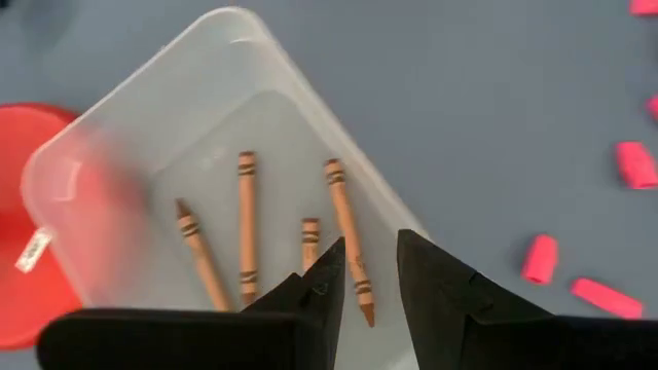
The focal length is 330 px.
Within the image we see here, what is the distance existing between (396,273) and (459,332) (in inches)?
4.84

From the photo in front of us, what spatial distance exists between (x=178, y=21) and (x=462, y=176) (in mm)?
206

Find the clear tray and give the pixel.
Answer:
(122, 154)

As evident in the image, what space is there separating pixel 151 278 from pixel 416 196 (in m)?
0.15

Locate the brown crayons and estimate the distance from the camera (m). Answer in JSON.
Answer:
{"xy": [245, 228], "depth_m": 0.189}

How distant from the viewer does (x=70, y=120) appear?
19.9 centimetres

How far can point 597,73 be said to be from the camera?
0.18 metres

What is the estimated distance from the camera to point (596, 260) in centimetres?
17.1

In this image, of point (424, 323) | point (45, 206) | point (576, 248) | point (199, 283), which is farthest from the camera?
point (199, 283)

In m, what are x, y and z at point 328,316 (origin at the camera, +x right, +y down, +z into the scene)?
(-0.001, 0.026, 0.067)

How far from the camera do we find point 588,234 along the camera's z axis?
0.17m

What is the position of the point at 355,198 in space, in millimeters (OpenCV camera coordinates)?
(13, 6, 191)

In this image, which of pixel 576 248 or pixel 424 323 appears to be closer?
pixel 424 323

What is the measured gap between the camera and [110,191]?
0.18m

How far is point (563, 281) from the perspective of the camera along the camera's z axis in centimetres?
17.2

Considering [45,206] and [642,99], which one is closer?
[45,206]

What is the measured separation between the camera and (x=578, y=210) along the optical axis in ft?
0.57

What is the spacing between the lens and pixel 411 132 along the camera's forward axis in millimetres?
191

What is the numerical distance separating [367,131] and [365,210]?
0.05m
